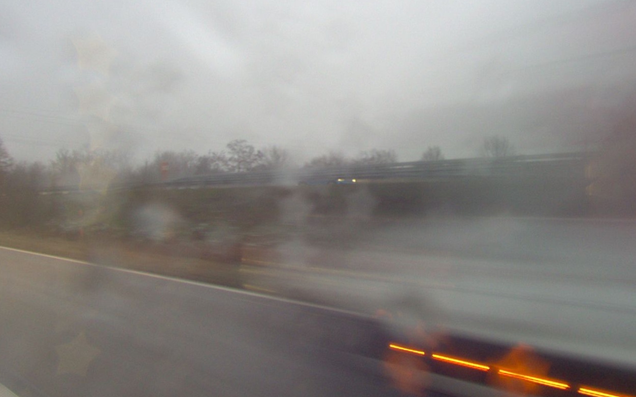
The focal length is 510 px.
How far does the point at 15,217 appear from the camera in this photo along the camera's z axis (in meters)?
40.3

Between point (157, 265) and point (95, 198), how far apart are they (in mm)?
33506

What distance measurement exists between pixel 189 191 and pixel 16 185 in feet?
62.0

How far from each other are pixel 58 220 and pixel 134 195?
946 cm

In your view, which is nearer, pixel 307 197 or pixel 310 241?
pixel 310 241

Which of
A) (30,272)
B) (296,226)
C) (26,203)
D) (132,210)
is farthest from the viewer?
(26,203)

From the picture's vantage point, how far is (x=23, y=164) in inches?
1649

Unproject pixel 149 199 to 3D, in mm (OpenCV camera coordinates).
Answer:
(-11327, 11, 34132)

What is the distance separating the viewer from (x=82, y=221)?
124 feet

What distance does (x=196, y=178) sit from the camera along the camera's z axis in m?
32.9

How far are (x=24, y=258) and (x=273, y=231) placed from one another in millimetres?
10907

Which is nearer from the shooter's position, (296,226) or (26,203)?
(296,226)

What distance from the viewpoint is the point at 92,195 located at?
4393 cm

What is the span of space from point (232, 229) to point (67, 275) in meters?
14.4

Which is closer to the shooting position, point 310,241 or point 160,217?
point 310,241

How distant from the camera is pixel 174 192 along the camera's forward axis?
3321 cm

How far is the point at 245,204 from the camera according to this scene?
26.4m

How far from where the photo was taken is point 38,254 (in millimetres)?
14629

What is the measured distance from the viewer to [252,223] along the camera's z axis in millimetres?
24506

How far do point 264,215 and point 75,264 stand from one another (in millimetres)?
12939

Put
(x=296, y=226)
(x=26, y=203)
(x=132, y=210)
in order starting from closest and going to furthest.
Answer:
(x=296, y=226), (x=132, y=210), (x=26, y=203)

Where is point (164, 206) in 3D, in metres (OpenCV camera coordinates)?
(-9.58, 0.46, 31.61)

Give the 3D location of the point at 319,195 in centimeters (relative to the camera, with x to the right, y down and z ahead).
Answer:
(1, -12, 2341)
